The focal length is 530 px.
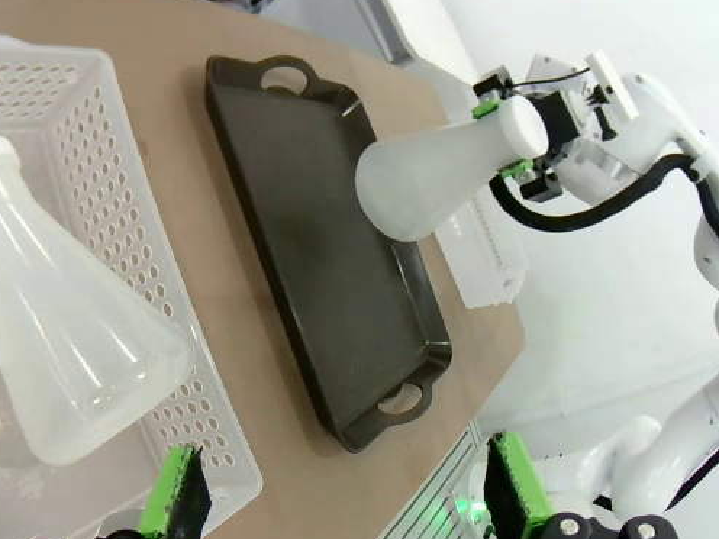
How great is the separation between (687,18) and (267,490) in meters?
1.678

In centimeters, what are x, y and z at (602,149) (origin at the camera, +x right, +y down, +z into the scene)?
(25.2, -12.6, 49.8)

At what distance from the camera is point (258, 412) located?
1.320 ft

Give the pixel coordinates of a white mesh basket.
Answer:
[136,219]

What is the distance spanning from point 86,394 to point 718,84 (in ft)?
5.649

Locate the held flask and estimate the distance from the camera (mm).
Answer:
(437,184), 455 mm

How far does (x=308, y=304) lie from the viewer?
49.2cm

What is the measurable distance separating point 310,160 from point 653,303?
1.383 m

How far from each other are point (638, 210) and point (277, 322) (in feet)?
4.610

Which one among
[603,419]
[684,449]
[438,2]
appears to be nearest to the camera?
[684,449]

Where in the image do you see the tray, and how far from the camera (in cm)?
[326, 248], 54.5 cm

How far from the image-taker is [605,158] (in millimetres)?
501

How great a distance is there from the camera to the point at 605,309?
62.32 inches

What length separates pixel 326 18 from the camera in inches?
77.41

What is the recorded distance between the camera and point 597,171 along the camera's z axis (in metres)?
0.510

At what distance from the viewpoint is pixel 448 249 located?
0.820 m

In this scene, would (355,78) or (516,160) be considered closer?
(516,160)

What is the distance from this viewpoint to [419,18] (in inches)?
48.68

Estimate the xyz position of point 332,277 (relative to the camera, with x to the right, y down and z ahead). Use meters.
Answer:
(-0.027, 0.008, 0.540)

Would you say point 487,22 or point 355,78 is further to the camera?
point 487,22
